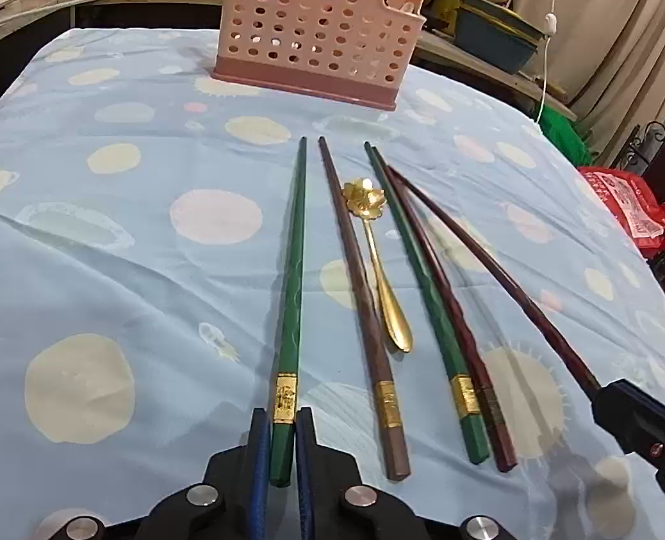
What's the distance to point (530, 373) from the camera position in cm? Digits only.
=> 18.4
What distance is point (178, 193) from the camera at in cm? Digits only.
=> 20.2
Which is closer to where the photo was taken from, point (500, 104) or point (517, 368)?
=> point (517, 368)
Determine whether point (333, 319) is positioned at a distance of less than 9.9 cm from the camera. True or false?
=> False
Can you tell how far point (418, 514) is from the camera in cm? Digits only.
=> 12.1
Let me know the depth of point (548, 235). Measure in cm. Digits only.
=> 29.2
